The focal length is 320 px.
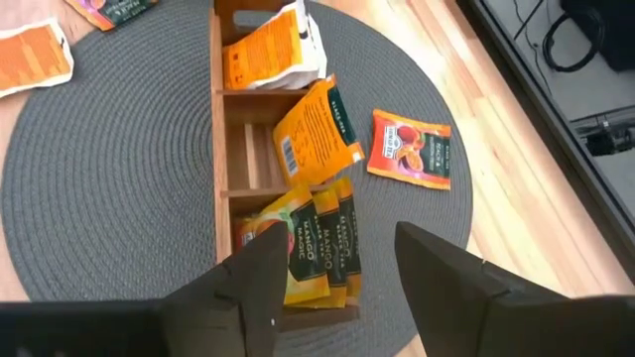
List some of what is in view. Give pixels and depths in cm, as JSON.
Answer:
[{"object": "round grey woven mat", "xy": [109, 170], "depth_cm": 23.8}, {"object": "brown wooden compartment tray", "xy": [220, 188], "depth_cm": 19.8}]

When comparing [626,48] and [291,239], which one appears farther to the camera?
[626,48]

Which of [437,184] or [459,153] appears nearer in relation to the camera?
[437,184]

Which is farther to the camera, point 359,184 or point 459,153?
point 459,153

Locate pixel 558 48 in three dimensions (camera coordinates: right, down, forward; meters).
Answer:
(1.271, -0.694, 1.662)

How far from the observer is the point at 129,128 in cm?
25.4

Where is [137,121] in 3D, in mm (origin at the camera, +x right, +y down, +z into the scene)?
(-143, -48, 258)

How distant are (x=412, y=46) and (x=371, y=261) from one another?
0.242 metres

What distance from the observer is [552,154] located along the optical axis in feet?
1.068

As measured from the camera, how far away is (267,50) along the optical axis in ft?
0.790

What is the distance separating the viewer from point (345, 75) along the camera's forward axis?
1.033ft

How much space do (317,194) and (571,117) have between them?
1809mm

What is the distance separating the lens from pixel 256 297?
6.5 centimetres

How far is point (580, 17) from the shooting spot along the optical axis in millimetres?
1649

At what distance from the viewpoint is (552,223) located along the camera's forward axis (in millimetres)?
293

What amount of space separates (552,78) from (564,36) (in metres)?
0.327

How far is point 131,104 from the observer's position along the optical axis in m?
0.262

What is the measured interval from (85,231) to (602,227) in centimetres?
43.4
